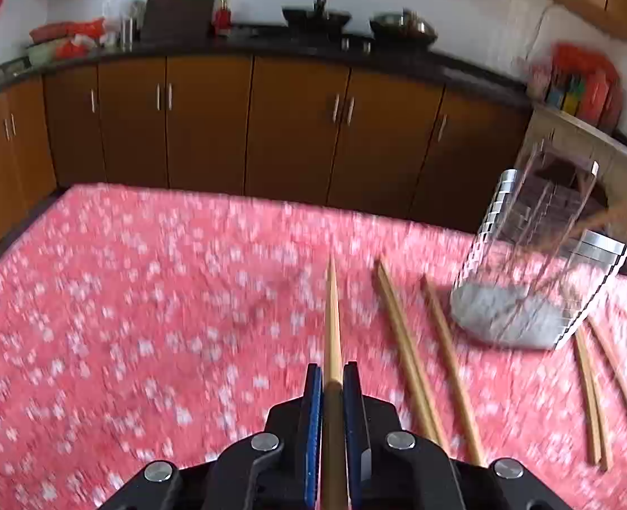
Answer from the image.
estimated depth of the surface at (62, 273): 276 millimetres
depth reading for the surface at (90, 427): 171 millimetres
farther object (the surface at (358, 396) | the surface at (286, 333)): The surface at (286, 333)
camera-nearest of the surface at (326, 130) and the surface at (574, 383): The surface at (574, 383)
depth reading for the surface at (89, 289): 267 millimetres
